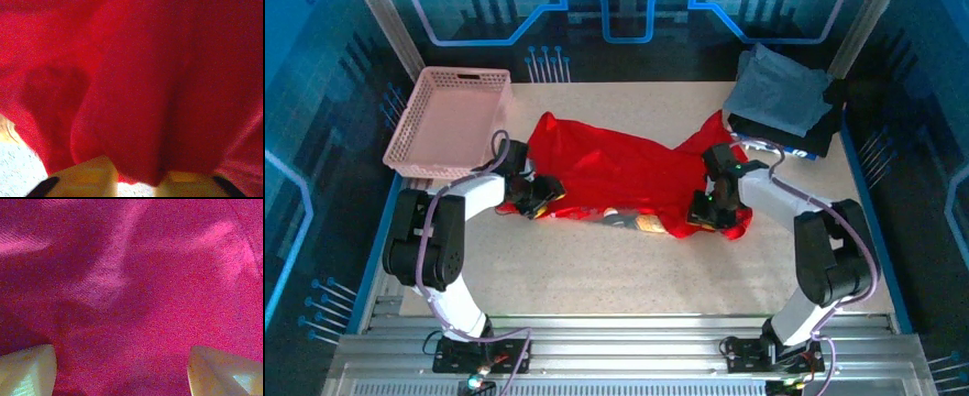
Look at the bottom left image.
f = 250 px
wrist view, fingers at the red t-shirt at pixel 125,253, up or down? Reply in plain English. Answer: That's a move up.
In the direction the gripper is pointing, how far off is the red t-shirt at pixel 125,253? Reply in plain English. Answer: The red t-shirt at pixel 125,253 is 1.9 centimetres ahead.
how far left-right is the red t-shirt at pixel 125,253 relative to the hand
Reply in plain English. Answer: About 0.1 centimetres right.
